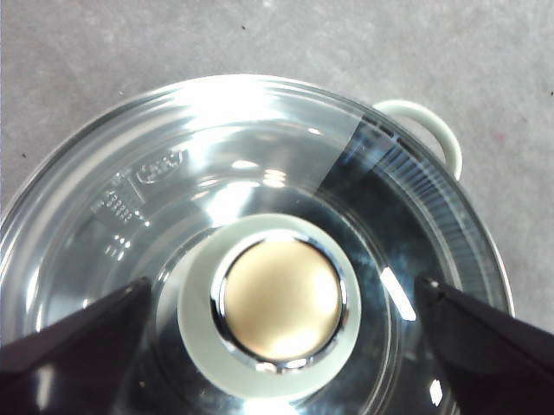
If the knob near (280, 302) is going to bump into the side handle near (439, 126) by moving sideways, it has to move which way in the picture, right or left?
right
If this photo were flipped top-to-bottom, would the side handle near (439, 126) be to the right or left of the knob near (280, 302)?
right
With depth measured from the camera, does `depth(the knob near (280, 302)) < depth(the side handle near (439, 126))` hold?
yes
To stretch a string straight from the camera to one object, which needs the shorter string, the lid near (260, 139) or the knob near (280, 302)?
the knob
